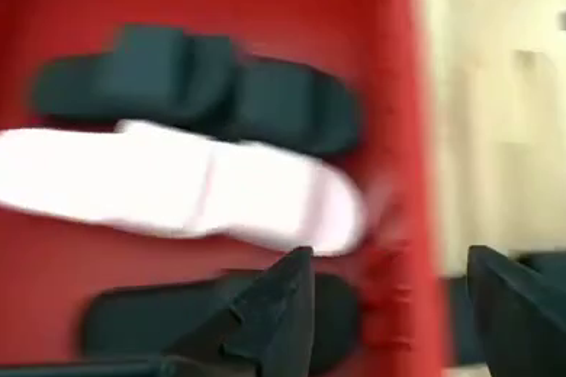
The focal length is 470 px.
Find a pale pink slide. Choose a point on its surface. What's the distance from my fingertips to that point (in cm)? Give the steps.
Where the fingertips would meet: pixel (393, 262), depth: about 11.0 cm
Pale pink slide: pixel (150, 180), depth: about 42.6 cm
Forward = object depth - fingertip depth = 42.6 - 11.0 = 31.6 cm
Right of the fingertips: about -19.1 cm
Down from the fingertips: about -1.9 cm
Distance = sqrt(forward^2 + right^2 + down^2) = sqrt(31.6^2 + (-19.1)^2 + (-1.9)^2) = 37.0 cm
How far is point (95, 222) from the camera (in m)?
0.452
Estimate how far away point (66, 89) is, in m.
0.474
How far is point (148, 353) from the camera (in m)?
0.398
